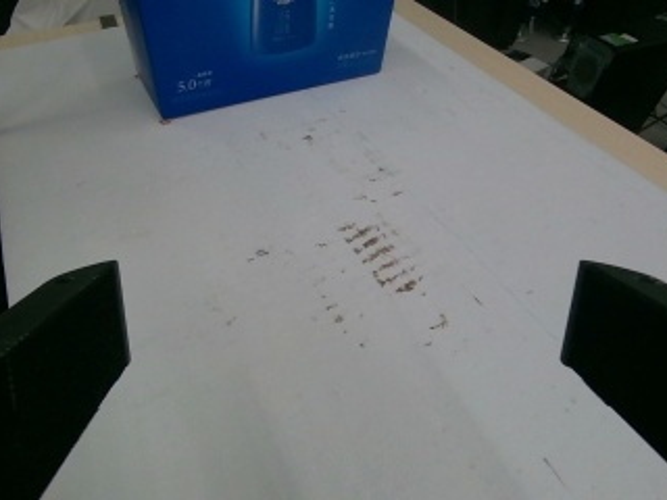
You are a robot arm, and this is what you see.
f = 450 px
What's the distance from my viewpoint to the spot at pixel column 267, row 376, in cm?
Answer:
26.3 centimetres
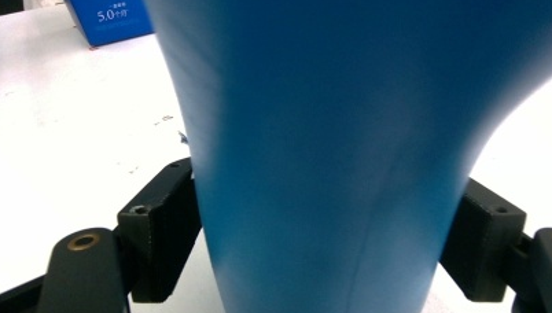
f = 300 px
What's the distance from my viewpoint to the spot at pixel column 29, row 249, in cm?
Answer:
16.1 centimetres
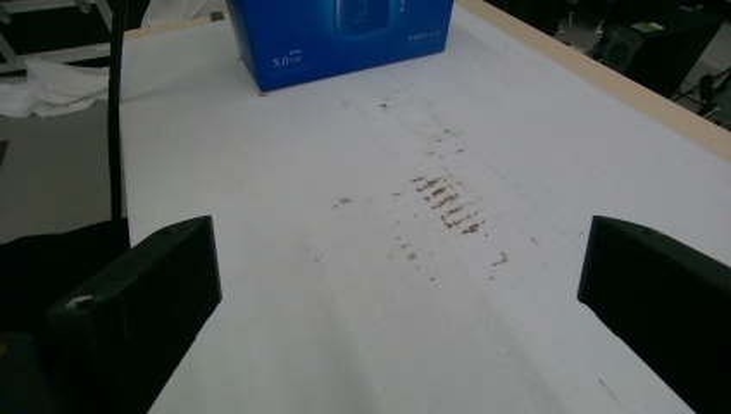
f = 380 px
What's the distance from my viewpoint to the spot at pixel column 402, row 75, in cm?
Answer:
45.0 centimetres
